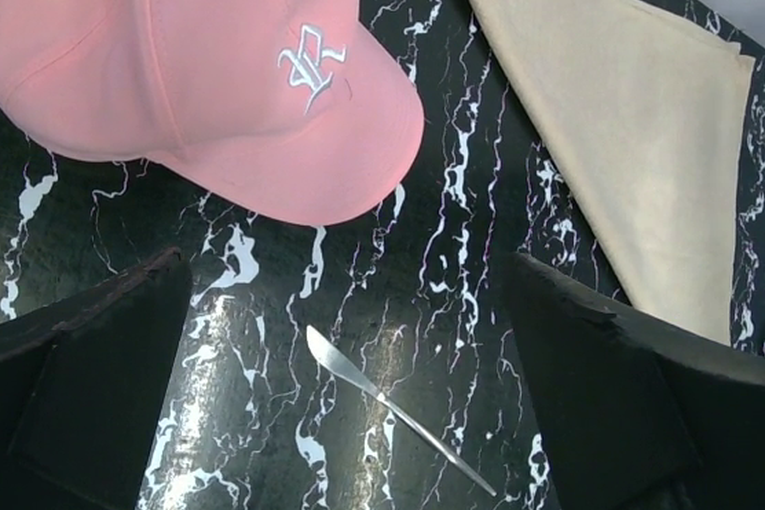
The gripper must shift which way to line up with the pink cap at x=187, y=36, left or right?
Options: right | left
left
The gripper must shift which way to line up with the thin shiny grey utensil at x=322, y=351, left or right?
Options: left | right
left
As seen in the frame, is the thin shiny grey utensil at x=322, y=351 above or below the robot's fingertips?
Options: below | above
below
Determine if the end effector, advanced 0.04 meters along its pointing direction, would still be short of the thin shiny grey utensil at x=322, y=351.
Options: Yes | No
Yes
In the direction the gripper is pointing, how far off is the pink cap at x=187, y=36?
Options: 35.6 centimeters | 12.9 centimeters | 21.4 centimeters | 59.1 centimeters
12.9 centimeters
